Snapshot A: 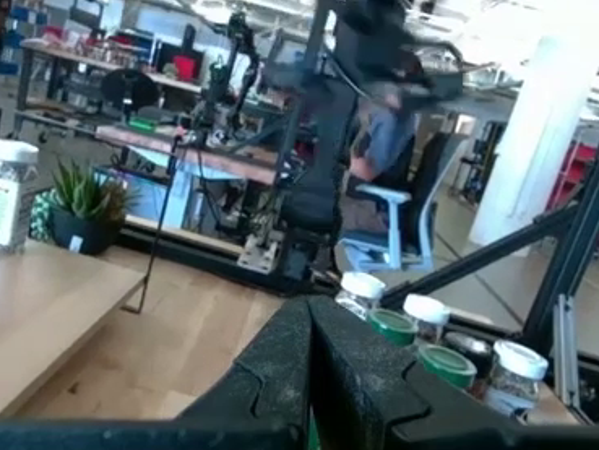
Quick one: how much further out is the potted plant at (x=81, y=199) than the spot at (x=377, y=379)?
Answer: about 0.59m
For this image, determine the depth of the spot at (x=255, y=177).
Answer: about 2.37m
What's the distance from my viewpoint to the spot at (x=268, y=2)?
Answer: about 4.08m
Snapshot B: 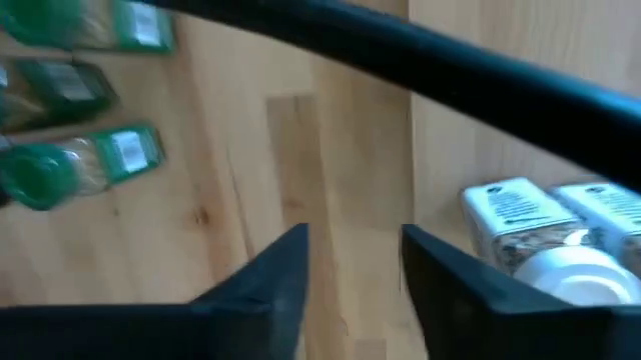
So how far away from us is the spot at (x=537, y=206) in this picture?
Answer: about 0.18m
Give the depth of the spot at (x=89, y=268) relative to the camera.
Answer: about 0.36m
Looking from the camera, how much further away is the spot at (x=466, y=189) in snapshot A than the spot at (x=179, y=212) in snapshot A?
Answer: about 2.08m
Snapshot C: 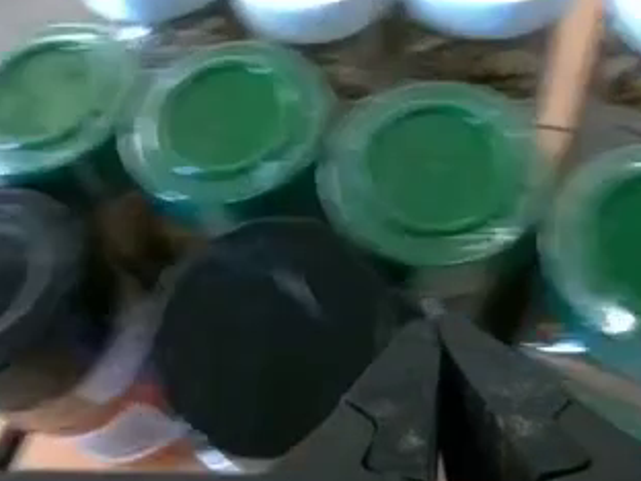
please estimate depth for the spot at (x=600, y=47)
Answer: about 0.16m
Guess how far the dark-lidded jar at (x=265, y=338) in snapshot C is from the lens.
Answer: about 0.11m
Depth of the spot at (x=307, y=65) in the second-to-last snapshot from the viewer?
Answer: about 0.27m
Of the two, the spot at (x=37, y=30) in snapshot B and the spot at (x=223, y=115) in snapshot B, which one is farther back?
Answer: the spot at (x=223, y=115) in snapshot B
